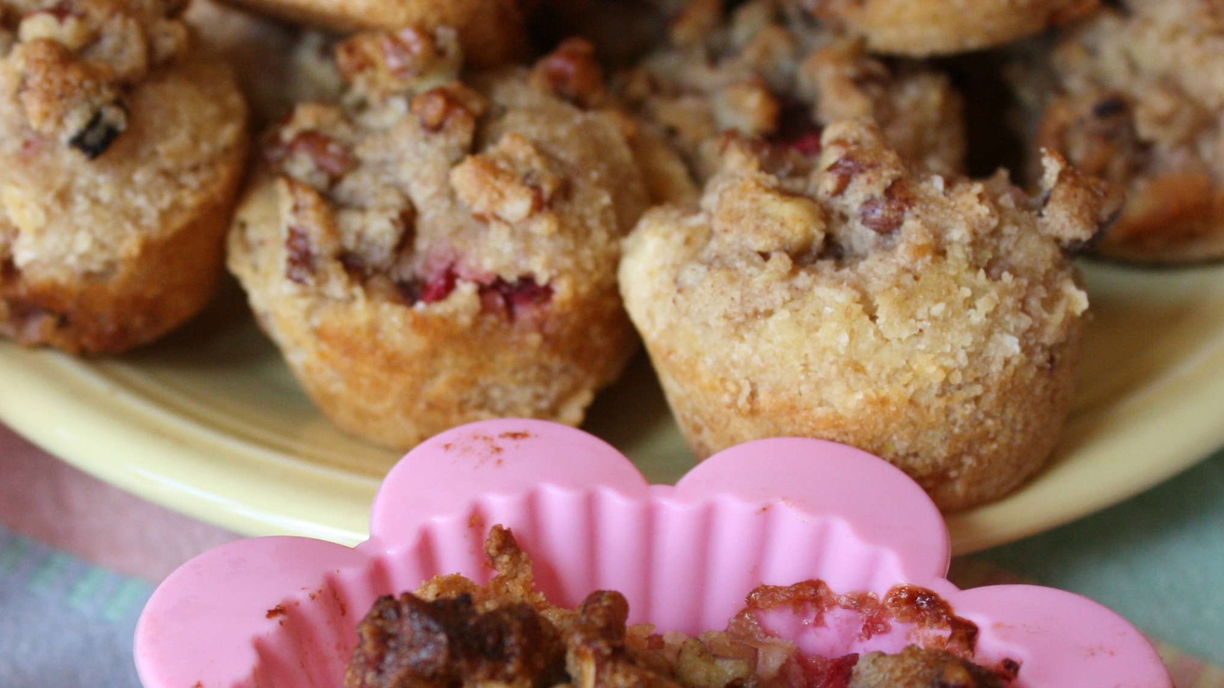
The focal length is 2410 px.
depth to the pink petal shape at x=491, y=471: 22.3 cm
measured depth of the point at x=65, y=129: 24.9 cm
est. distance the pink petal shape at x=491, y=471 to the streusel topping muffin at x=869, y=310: 3.9 cm
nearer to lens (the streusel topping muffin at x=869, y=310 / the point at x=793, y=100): The streusel topping muffin at x=869, y=310
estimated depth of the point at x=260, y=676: 21.0 cm
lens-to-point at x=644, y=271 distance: 24.1 cm
